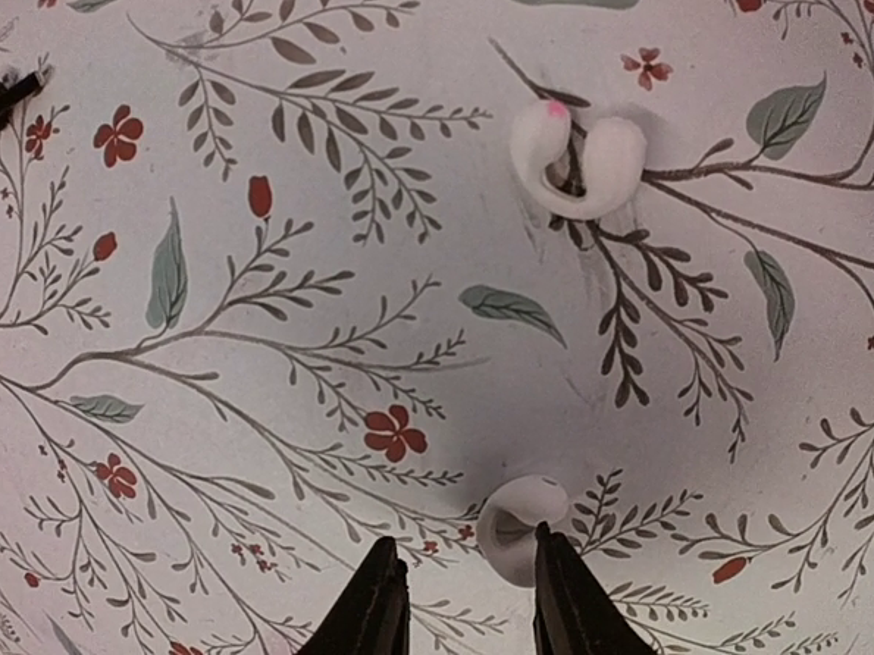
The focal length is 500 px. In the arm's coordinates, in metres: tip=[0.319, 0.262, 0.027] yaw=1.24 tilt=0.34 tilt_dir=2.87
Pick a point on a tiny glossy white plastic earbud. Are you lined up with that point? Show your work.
Tiny glossy white plastic earbud: at (616, 144)
Where the gripper would land: (471, 510)
Gap right in the image ≈ 0.030 m
Gap up in the image ≈ 0.082 m
Image right, in the arm's axes = (cos(yaw), sin(yaw)) = (cos(1.24), sin(1.24)) = (0.325, 0.946)
Image up, in the arm's axes = (-sin(yaw), cos(yaw)) = (-0.946, 0.325)
Move = gap right × image right + gap up × image up = 0.030 × (0.325, 0.946) + 0.082 × (-0.946, 0.325) = (-0.068, 0.055) m
Goal = tip + move = (0.319, 0.262) + (-0.068, 0.055) = (0.251, 0.317) m
Length of the move = √((-0.068)² + 0.055²) = 0.087 m
Lined up (within 0.02 m)? 0.087 ≥ 0.02, so no
